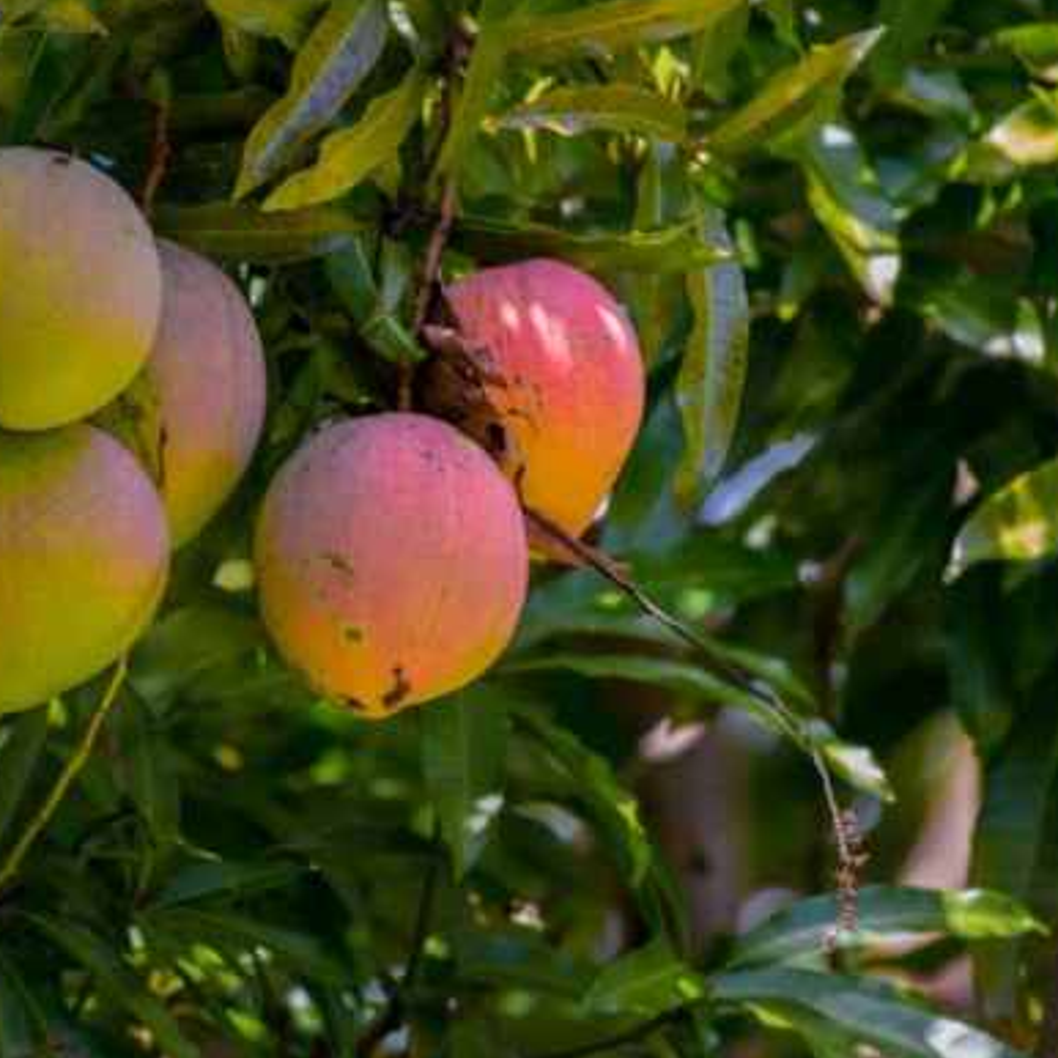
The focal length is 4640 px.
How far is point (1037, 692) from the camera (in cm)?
196.3
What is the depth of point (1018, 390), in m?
2.061
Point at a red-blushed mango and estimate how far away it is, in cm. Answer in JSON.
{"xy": [195, 393], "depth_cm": 141.3}
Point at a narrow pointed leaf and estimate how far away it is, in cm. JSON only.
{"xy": [914, 1045], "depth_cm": 174.8}
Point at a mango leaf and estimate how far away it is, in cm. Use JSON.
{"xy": [1042, 798], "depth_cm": 192.8}
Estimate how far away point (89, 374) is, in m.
1.368
